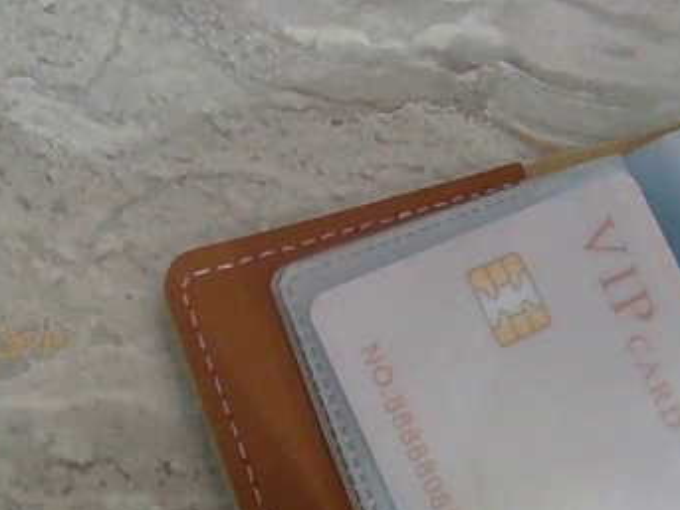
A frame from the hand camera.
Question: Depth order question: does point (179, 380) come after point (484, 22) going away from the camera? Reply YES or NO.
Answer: NO

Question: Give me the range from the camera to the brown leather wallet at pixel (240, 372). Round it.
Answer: around 10 cm

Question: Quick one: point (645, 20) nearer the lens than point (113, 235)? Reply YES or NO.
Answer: NO

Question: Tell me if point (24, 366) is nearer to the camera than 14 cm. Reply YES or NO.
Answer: YES

